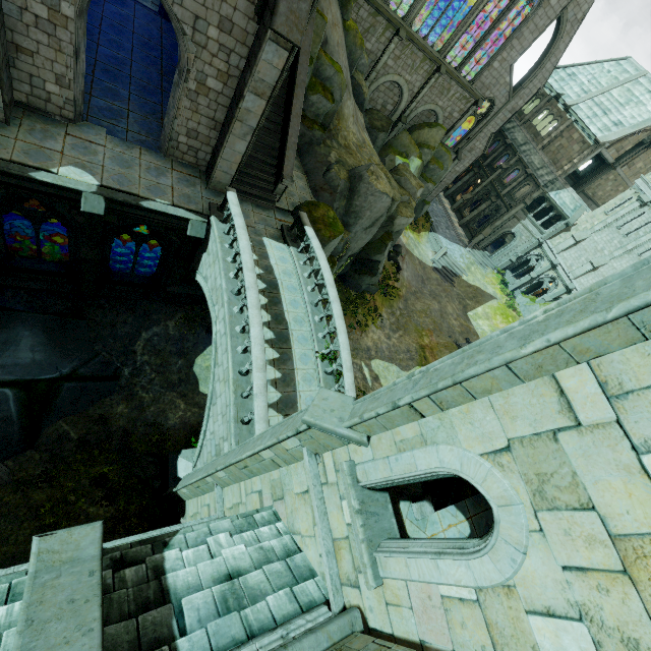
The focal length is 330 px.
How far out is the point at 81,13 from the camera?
888 centimetres

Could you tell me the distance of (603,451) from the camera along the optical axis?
2490mm

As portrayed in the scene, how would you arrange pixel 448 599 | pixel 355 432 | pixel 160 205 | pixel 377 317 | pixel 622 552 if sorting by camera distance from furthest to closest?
pixel 377 317 > pixel 160 205 > pixel 355 432 > pixel 448 599 > pixel 622 552

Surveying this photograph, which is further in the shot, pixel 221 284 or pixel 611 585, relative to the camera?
pixel 221 284

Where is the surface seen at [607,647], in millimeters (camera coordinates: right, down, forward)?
(2066, 2357, 2383)

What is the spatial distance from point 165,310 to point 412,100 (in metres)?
27.4

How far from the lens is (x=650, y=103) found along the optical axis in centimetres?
3158

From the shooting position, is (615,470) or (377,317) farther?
(377,317)

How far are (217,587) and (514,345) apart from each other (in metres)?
5.11

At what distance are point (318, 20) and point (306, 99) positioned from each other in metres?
3.07

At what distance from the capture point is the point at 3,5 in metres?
8.33

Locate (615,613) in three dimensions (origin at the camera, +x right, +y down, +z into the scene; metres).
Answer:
(2.11, 2.09, 2.36)

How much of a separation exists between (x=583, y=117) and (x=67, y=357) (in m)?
47.7

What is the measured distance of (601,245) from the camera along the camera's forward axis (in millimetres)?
33406

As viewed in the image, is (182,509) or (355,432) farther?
(182,509)

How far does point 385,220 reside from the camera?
20.4 m

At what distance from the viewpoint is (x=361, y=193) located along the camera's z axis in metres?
17.4

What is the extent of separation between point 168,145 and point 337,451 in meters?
13.0

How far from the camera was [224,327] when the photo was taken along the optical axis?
34.3ft

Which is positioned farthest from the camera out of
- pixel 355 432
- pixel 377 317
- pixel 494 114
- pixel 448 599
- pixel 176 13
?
pixel 494 114

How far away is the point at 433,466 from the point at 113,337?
15.3m

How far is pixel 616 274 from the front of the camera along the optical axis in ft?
8.38

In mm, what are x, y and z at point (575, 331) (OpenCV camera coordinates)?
(1919, 43, 2502)
